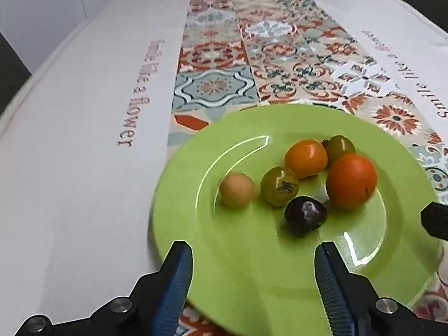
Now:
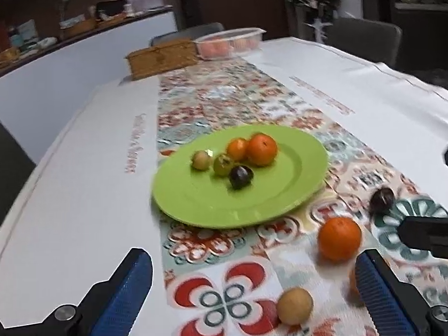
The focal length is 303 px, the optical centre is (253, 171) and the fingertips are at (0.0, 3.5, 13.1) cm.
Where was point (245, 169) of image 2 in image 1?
[315, 206]
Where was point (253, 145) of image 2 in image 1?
[337, 166]
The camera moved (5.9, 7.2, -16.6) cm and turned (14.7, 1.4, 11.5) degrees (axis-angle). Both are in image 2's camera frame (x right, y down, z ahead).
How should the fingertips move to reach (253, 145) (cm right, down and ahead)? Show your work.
Match in image 1: (337, 166)
Lens distortion: small
Without the rotation = (337, 166) rotated by (-14.7, -1.4, -11.5) degrees = (336, 228)
Parallax in x = 336 − 253 = 83 px
Pixels from centre = 336 − 253 = 83 px
Depth = (focal length × move right − pixels from centre × move ahead) ÷ parallax = (303 × 5.9 − 83 × (-16.6)) ÷ 83 = (1787.7 − (-1377.8)) ÷ 83 = 3165.5 ÷ 83 = 38.1 cm
Right of the camera ≈ -0.1 cm
Down from the camera ≈ -3.4 cm
From the fingertips = (right, down, depth) − fingertips = (-0.1, -3.4, 38.1) − (0.0, 3.5, 13.1) = (-0.1, -6.9, 25.0) cm
Is that point where the fingertips would close? no
